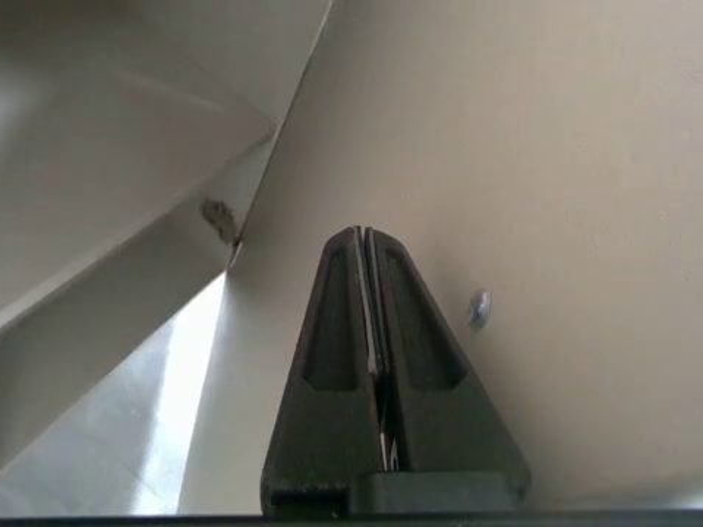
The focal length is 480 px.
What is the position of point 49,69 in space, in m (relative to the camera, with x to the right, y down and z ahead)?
(-0.269, -0.173, 0.409)

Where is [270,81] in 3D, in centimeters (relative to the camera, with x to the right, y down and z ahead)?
(-7.8, -17.5, 45.5)

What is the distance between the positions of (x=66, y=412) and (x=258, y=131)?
0.380 metres

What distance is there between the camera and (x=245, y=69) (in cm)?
46.1

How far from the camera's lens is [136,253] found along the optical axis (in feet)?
2.127

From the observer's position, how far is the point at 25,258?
0.319 m

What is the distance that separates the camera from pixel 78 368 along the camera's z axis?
543mm

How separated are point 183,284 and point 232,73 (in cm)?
30.9

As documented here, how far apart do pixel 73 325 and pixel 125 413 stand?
6.73 inches

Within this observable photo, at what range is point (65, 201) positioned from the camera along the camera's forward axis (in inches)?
13.90

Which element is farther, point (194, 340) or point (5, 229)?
point (194, 340)

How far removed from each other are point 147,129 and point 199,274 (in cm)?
28.9

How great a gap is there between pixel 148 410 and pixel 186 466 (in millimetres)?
98

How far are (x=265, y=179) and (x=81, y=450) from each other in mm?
442

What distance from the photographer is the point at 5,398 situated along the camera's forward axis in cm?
49.4

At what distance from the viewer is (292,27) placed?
1.341 feet

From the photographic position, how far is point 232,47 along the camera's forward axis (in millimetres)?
453

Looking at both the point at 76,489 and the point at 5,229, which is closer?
the point at 5,229

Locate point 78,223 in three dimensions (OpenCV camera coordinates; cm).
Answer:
(-20.7, -3.0, 34.9)

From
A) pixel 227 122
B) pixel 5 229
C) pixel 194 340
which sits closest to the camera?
pixel 5 229

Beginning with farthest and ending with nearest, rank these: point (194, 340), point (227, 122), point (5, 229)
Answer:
point (194, 340), point (227, 122), point (5, 229)

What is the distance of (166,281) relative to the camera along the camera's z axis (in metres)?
0.648
